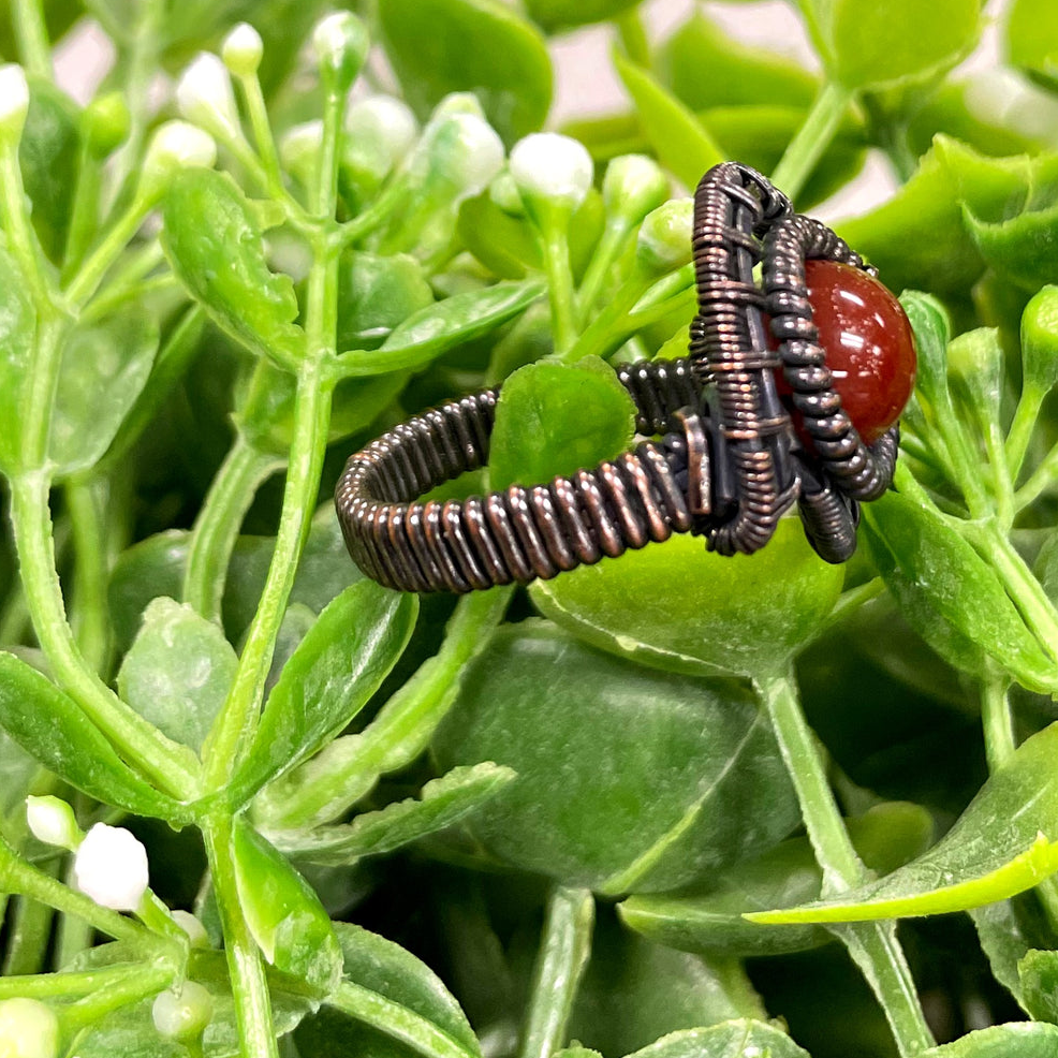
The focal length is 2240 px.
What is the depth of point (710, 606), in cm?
12.1
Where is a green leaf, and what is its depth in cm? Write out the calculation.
Position in the image: (612, 776)
Endpoints: (451, 714), (795, 823)
Span in the image = √((795 - 451)² + (823 - 714)²) = 361 px
True span ≈ 2.0 cm
Distance = focal length × true span / span in the image = 2240 × 2.0 / 361 = 12.4 cm
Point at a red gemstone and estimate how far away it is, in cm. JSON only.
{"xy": [862, 344], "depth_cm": 12.1}
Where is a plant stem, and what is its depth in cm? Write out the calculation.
Position in the image: (845, 867)
Endpoints: (770, 678), (919, 1054)
Span in the image = √((919 - 770)² + (1054 - 678)²) = 404 px
True span ≈ 2.1 cm
Distance = focal length × true span / span in the image = 2240 × 2.1 / 404 = 11.6 cm
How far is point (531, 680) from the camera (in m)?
0.13
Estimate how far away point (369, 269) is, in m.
0.13
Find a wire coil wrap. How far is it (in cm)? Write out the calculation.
Position in the image: (684, 420)
Endpoints: (367, 573), (865, 266)
Span in the image = √((865 - 367)² + (573 - 266)²) = 585 px
True span ≈ 3.1 cm
Distance = focal length × true span / span in the image = 2240 × 3.1 / 585 = 11.9 cm
